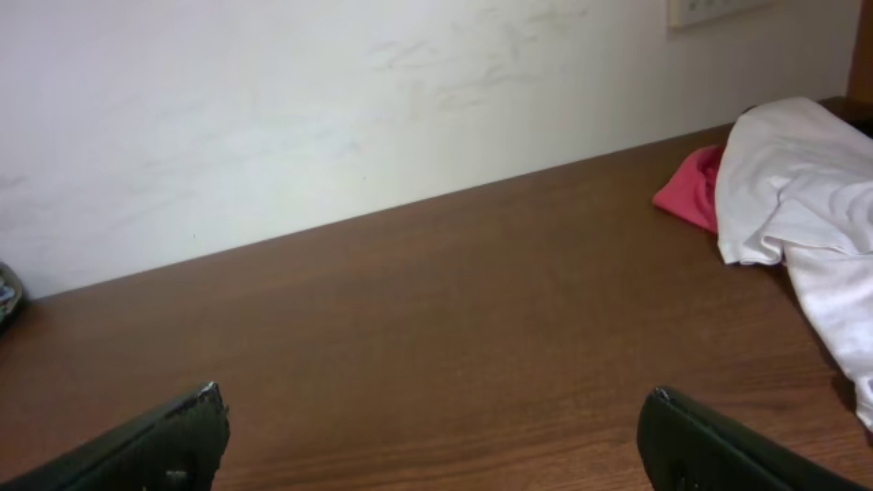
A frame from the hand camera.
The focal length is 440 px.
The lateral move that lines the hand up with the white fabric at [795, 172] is 315 mm right.
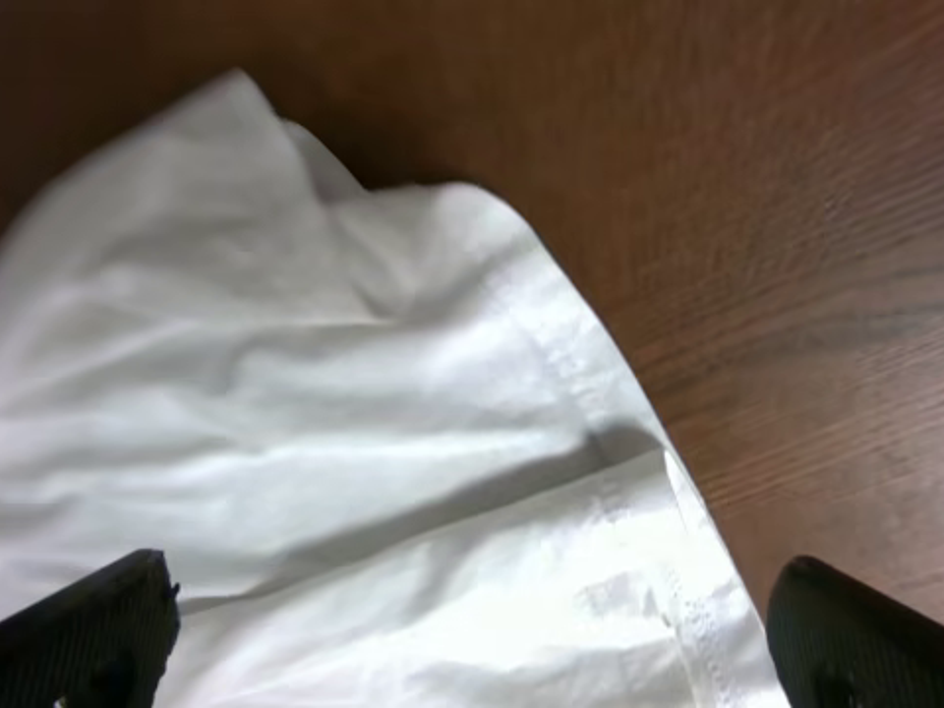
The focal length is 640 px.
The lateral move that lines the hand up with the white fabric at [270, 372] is 68 mm left.
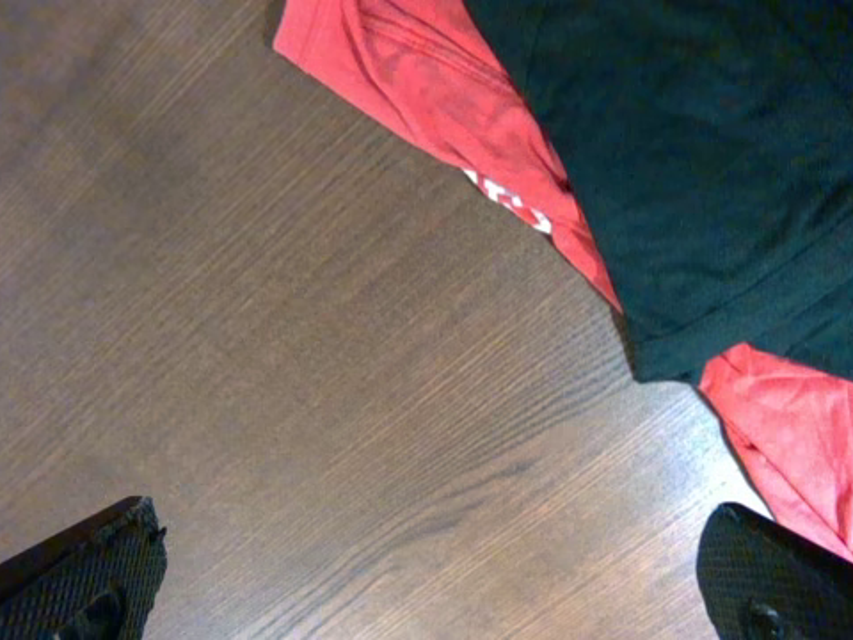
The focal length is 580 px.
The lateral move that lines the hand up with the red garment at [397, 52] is 18 mm left.
